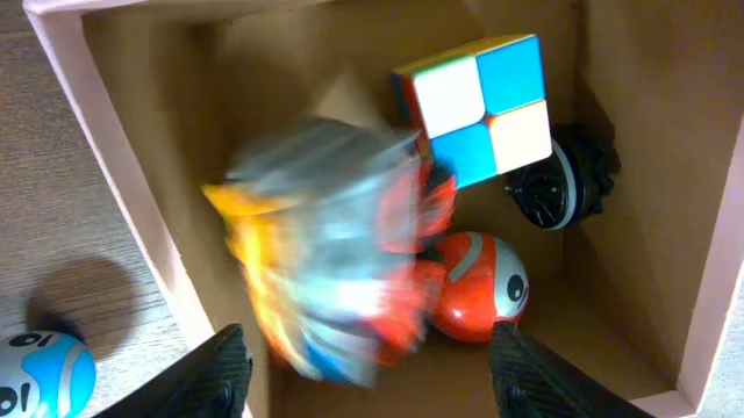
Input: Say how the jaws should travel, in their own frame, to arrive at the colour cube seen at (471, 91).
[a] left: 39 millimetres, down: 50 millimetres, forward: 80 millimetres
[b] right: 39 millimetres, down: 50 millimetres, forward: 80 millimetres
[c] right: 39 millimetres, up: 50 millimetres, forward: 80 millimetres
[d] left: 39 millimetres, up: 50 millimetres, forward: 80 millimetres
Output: c
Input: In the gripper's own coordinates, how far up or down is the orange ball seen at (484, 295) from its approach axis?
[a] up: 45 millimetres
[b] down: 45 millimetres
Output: b
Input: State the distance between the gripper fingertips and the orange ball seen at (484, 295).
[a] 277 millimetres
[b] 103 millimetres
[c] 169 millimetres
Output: b
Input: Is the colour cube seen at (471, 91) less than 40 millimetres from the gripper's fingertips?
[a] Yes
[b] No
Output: b
